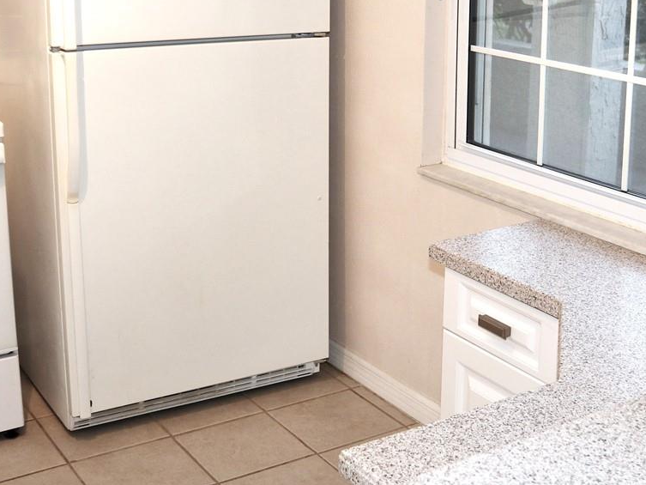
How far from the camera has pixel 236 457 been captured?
10.0ft

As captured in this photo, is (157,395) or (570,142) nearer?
(570,142)

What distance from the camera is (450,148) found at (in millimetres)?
3023

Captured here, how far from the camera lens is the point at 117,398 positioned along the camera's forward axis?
3.12 metres

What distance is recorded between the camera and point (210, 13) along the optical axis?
2906 millimetres

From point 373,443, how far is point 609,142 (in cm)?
127

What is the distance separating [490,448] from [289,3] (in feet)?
5.82

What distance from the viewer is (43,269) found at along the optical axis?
3.14m

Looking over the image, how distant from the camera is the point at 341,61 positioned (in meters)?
3.29

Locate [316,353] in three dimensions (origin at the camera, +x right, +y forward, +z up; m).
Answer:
(-0.02, 3.41, -0.34)

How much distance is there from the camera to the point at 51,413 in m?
3.31

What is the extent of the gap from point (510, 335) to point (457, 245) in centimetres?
28

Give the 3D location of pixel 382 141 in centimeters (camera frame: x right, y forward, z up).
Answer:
(18, 317, 30)

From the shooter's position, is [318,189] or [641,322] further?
[318,189]

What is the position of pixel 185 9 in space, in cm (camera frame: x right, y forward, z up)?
(-37, 287, 63)

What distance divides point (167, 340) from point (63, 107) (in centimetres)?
75

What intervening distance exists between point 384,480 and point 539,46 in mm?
1531

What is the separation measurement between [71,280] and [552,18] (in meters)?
1.45

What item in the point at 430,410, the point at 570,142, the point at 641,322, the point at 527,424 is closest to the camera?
the point at 527,424

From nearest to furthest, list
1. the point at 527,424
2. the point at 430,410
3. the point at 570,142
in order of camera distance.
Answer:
the point at 527,424, the point at 570,142, the point at 430,410

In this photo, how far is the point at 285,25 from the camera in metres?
3.03

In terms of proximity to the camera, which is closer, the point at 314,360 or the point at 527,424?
the point at 527,424

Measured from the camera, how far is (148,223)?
301cm
